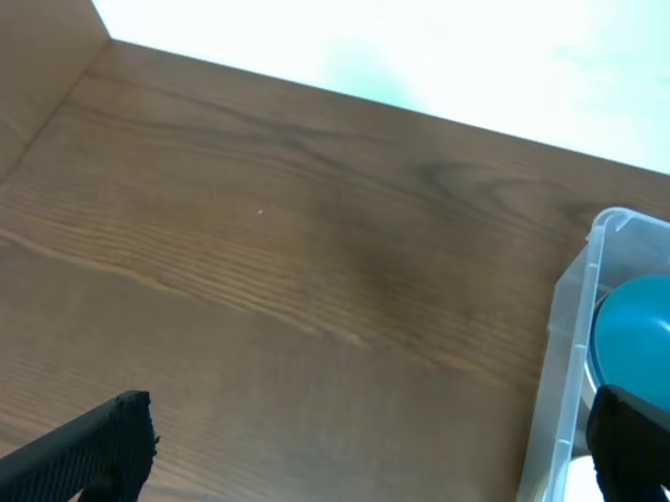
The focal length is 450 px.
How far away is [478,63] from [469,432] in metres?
0.438

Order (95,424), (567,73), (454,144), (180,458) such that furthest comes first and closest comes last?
(454,144)
(567,73)
(180,458)
(95,424)

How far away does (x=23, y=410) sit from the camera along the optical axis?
0.483 metres

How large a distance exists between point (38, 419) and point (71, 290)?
14.0 centimetres

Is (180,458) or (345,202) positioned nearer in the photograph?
(180,458)

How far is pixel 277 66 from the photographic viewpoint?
66.3cm

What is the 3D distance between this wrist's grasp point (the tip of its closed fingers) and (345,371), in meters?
0.414

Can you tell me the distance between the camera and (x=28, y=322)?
52.3 cm

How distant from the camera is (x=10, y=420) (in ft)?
1.572

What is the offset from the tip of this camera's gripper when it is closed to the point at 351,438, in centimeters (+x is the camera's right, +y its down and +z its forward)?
(1.3, 16.1, 37.3)

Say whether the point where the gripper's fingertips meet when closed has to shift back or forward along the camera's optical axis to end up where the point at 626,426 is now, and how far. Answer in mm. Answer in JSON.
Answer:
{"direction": "back", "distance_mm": 21}

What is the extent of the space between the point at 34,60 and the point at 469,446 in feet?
2.317

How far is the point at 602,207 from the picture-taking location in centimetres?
58.8

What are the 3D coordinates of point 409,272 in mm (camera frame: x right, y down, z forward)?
(92, 26, 548)

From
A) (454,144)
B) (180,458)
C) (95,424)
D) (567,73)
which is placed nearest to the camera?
(95,424)

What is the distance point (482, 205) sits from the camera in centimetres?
58.9

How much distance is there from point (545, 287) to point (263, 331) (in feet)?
1.120

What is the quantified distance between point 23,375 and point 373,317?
1.253 feet

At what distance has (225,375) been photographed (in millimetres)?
496

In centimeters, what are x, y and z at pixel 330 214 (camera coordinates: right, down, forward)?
(-0.5, -4.7, 58.3)

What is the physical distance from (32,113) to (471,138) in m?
0.595

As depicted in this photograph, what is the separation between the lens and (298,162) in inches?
24.28

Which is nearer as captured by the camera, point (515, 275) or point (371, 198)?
point (515, 275)

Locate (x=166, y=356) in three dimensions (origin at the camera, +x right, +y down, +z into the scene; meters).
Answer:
(-0.183, 0.115, 0.506)

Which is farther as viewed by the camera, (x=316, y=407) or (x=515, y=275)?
(x=515, y=275)

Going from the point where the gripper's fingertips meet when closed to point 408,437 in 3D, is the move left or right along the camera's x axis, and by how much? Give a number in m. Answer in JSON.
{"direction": "right", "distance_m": 0.072}

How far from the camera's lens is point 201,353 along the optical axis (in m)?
0.507
